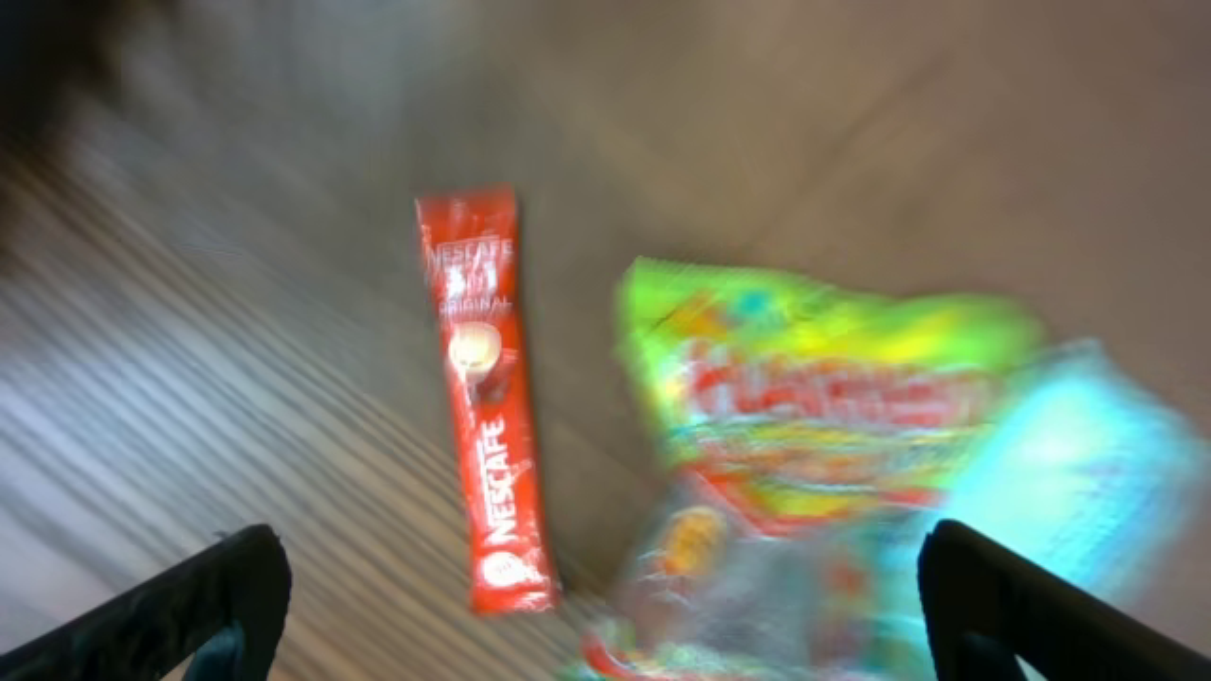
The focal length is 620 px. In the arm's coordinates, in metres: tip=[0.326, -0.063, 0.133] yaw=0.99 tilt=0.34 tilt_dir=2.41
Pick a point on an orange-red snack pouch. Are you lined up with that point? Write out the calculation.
Orange-red snack pouch: pixel (468, 220)
Spot straight below the gripper: (584, 388)
Offset right in the image ≈ -0.041 m
Offset up in the image ≈ 0.060 m
Image right, in the arm's axes = (cos(yaw), sin(yaw)) = (cos(0.99), sin(0.99)) = (0.549, 0.836)
Image up, in the arm's axes = (-sin(yaw), cos(yaw)) = (-0.836, 0.549)
Move = offset right × image right + offset up × image up = -0.041 × (0.549, 0.836) + 0.060 × (-0.836, 0.549) = (-0.073, -0.001) m
Goal = tip + move = (0.326, -0.063) + (-0.073, -0.001) = (0.253, -0.064) m
Distance to move = √((-0.073)² + (-0.001)²) = 0.073 m
Lined up (within 0.02 m)? 0.073 ≥ 0.02, so no
